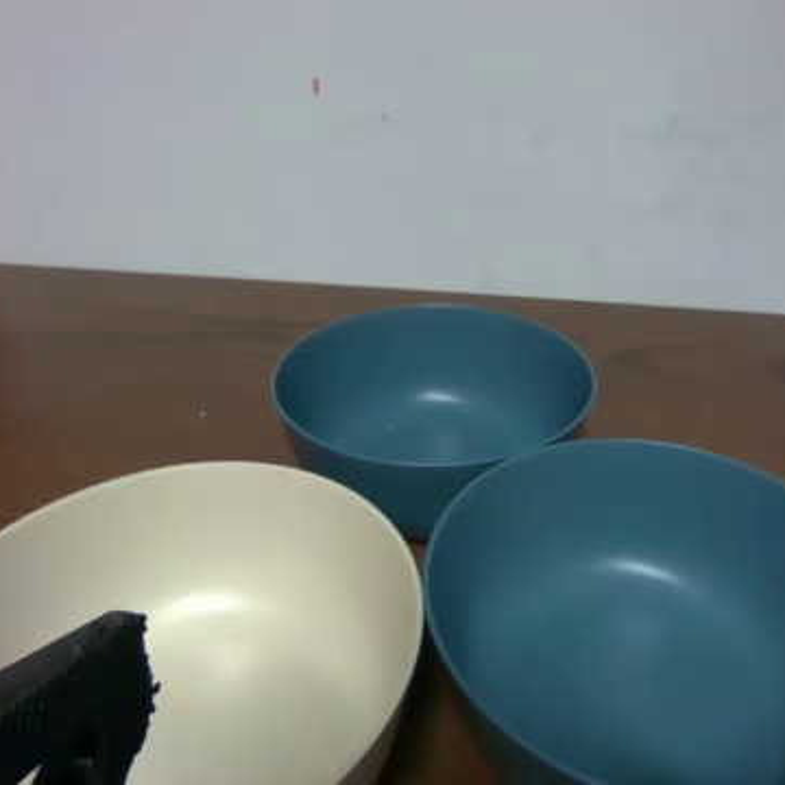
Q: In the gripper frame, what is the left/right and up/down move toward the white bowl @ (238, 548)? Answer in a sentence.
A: The sideways and vertical offset from the gripper's axis to the white bowl @ (238, 548) is 3.9 in left and 4.7 in down.
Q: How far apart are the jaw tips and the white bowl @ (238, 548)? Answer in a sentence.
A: The distance separating the white bowl @ (238, 548) from the fingertips is 9.1 in.
